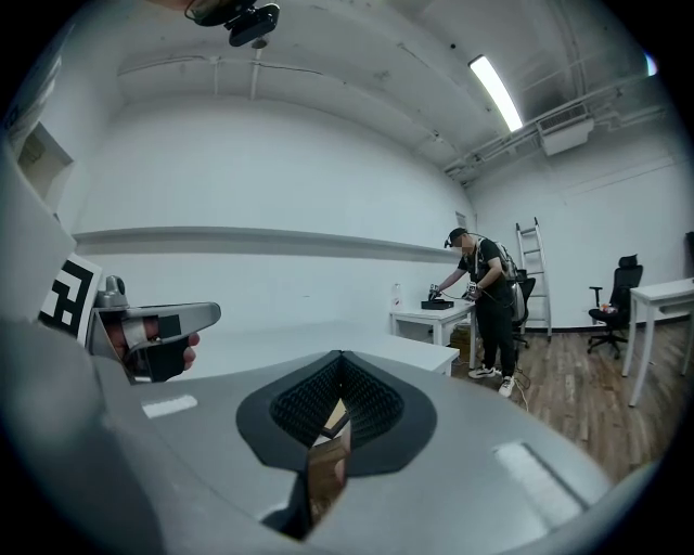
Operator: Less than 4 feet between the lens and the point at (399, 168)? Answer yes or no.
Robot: No
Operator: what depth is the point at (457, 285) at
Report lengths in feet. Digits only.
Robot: 7.2
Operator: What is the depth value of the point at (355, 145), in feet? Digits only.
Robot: 5.0
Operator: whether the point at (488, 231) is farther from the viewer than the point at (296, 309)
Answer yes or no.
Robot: Yes
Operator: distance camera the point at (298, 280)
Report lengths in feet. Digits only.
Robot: 4.0
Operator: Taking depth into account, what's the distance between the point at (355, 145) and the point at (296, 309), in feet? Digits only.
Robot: 5.9
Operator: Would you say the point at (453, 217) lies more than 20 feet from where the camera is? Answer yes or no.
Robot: No
